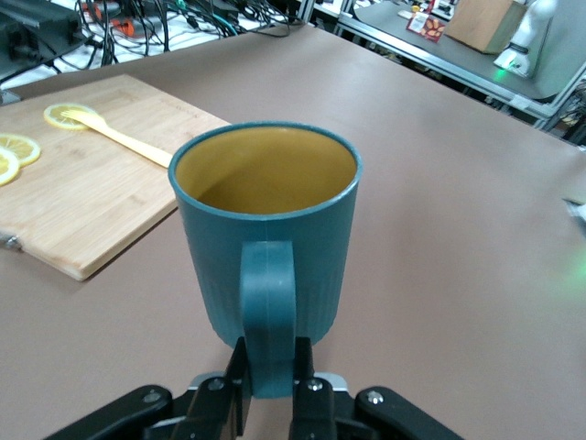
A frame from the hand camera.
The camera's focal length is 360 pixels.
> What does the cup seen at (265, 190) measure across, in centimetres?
Roughly 6.6 cm.
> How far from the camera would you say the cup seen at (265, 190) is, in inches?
Roughly 7.5 in.
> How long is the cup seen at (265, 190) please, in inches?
Roughly 4.4 in.
